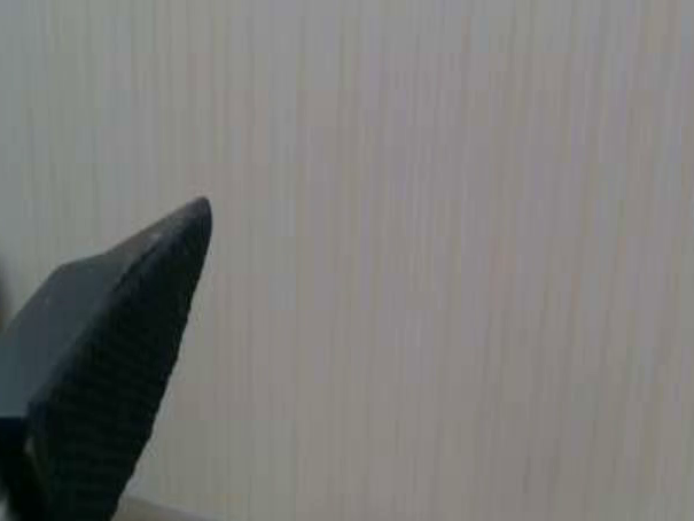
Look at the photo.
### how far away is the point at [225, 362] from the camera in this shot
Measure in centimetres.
About 76.7 cm.

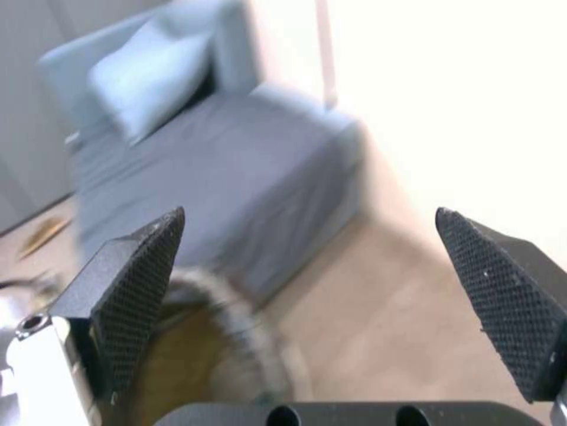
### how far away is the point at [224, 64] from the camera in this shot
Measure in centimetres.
About 120.7 cm.

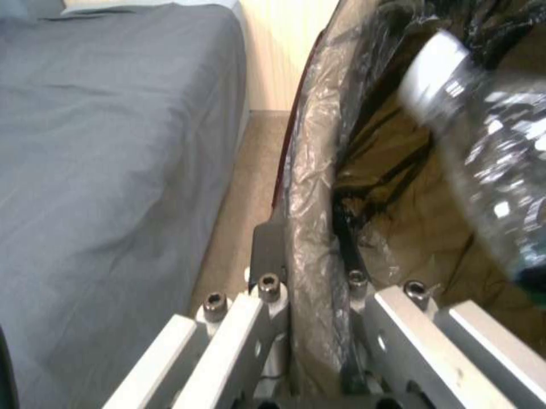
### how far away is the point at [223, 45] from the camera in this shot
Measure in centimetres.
About 60.8 cm.

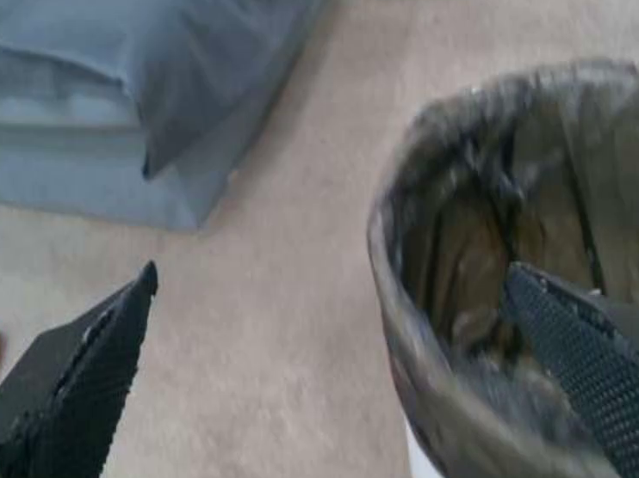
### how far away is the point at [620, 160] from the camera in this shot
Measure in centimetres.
About 32.6 cm.

